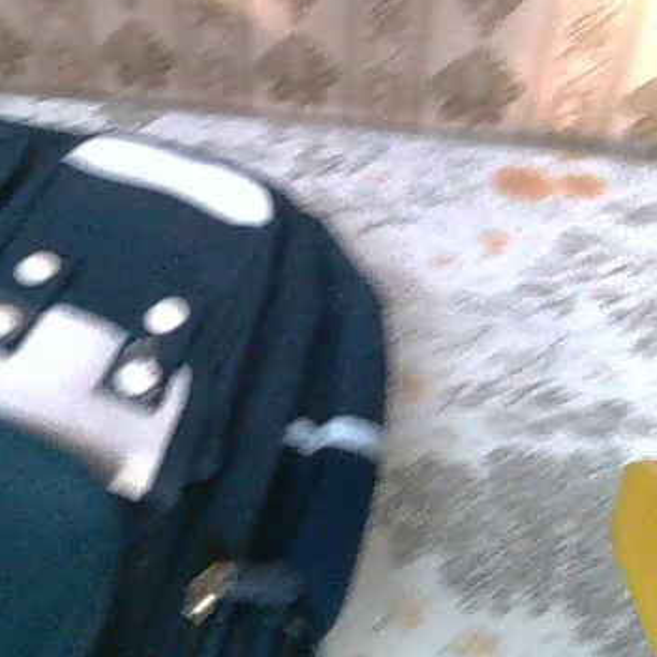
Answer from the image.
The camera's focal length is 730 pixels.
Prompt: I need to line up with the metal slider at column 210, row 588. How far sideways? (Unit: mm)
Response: Maybe 11 millimetres left.

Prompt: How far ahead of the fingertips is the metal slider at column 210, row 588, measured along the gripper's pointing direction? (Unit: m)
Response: 0.095 metres forward.

